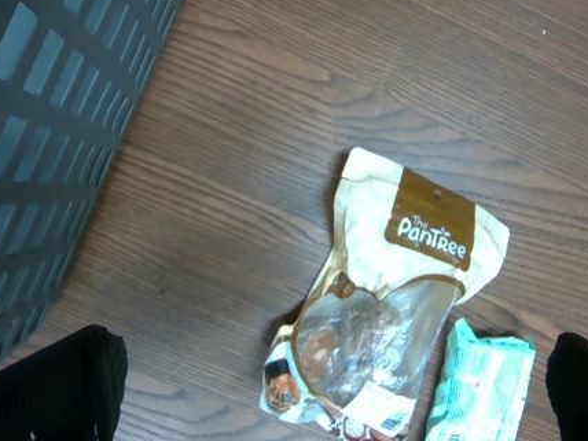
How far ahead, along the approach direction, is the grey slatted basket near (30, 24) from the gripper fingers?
104 mm
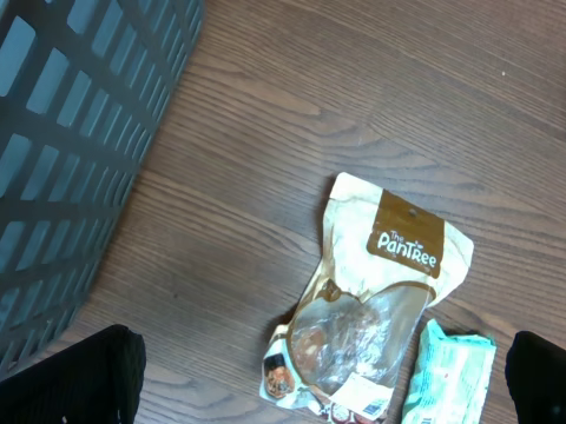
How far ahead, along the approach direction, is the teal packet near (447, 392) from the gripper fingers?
177 mm
